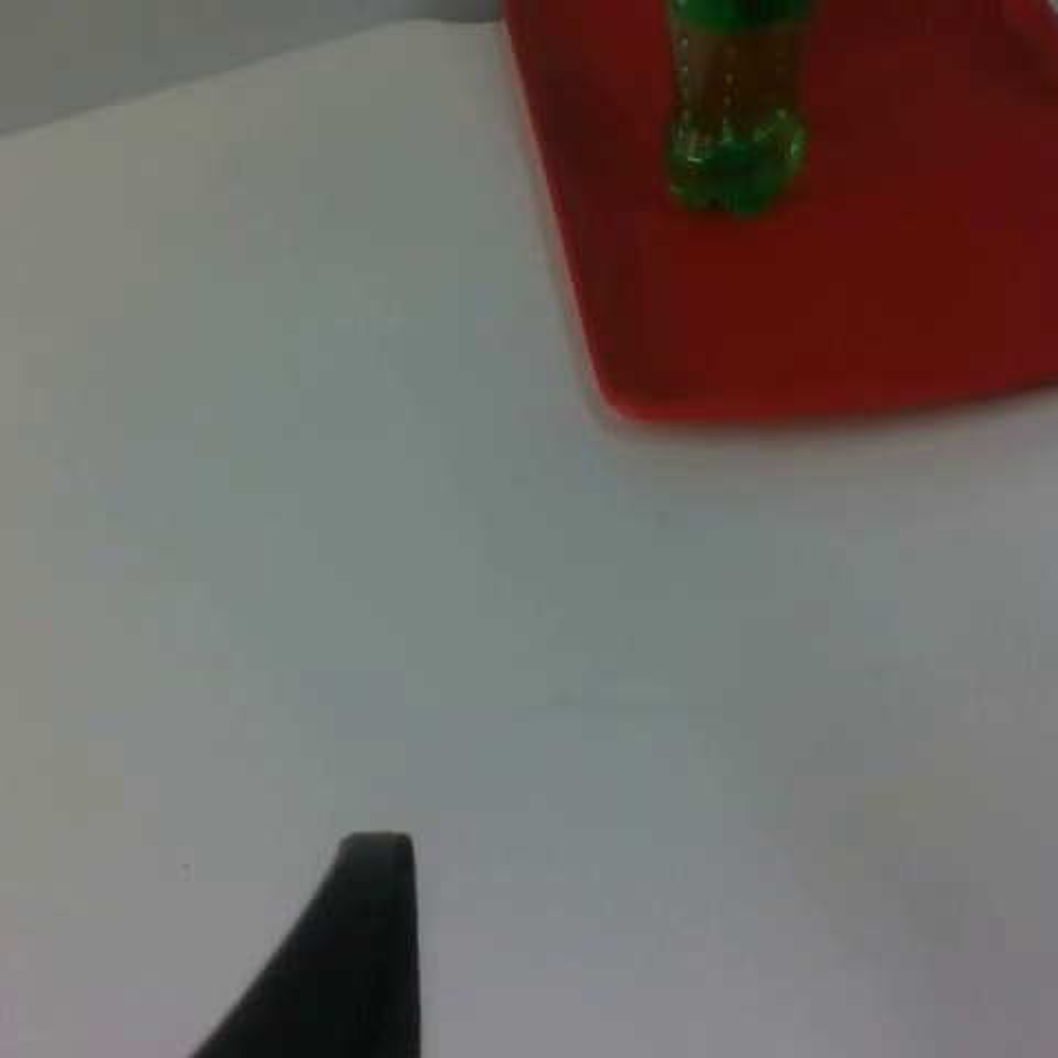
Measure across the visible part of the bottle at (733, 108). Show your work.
Actual size ≈ 5.2 cm
Endpoints: (675, 108), (799, 108)
Size in pixels = 799 - 675 = 124 px
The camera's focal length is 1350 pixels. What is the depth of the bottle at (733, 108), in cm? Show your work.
Distance from the camera = focal length × actual size / size in pixels = 1350 × 5.2 / 124 = 56.6 cm
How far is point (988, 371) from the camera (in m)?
0.526
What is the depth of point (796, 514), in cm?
50.6
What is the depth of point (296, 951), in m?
0.094
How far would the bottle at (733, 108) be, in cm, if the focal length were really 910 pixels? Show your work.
Distance from the camera = focal length × actual size / size in pixels = 910 × 5.2 / 124 = 38.2 cm
